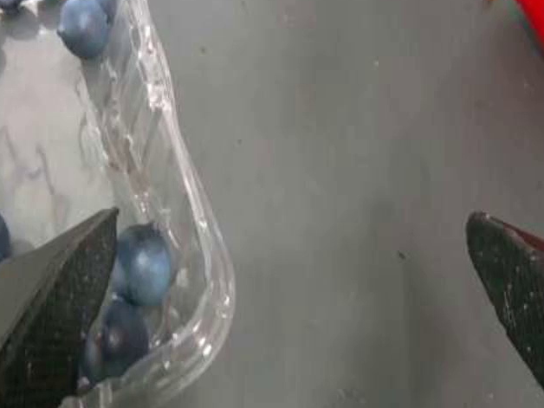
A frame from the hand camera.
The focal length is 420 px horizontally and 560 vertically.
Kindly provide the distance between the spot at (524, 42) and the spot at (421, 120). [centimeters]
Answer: Around 8 centimeters, point to point.
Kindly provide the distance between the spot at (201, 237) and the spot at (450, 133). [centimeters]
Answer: Around 11 centimeters, point to point.
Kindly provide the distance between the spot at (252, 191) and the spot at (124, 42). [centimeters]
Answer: Around 9 centimeters, point to point.
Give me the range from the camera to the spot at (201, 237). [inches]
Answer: About 6 inches from the camera.
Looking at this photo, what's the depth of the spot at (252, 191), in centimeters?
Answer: I'd estimate 16 centimeters.
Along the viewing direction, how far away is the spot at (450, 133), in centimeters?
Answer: That's 18 centimeters.
